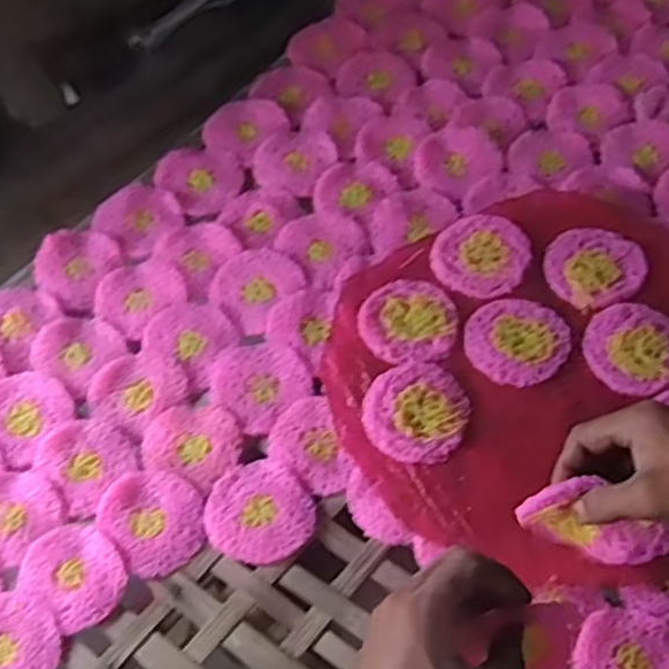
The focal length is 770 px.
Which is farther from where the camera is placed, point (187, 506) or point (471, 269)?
point (471, 269)

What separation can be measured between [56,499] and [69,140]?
56.9 centimetres

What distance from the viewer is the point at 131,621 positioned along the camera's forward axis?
1.667 feet

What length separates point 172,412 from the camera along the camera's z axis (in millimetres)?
607

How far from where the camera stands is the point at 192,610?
0.511 meters

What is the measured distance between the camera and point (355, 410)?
1.926 ft

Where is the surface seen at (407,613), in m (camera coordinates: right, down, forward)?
(0.038, 0.146, 0.380)

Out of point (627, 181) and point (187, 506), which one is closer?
point (187, 506)

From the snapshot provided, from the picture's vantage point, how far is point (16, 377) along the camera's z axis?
629 mm

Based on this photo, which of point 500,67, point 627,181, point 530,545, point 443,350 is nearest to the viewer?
point 530,545

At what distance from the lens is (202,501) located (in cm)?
55.6

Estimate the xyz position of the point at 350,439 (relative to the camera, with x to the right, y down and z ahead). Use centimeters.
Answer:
(1.1, 8.1, 56.8)

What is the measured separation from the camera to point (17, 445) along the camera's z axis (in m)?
0.591

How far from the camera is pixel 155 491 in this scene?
1.842 feet

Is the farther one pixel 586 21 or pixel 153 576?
pixel 586 21

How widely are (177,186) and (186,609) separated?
391mm

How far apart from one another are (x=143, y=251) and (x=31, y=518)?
0.254 metres

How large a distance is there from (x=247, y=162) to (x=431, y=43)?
0.238 m

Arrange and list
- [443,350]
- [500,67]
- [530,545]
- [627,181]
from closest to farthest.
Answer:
1. [530,545]
2. [443,350]
3. [627,181]
4. [500,67]

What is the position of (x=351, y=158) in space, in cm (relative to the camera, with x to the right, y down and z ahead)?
(1.6, -14.9, 75.0)

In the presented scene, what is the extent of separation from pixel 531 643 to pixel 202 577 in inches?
9.40

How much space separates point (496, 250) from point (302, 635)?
35.4 cm

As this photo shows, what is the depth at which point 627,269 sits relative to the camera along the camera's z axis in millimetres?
653
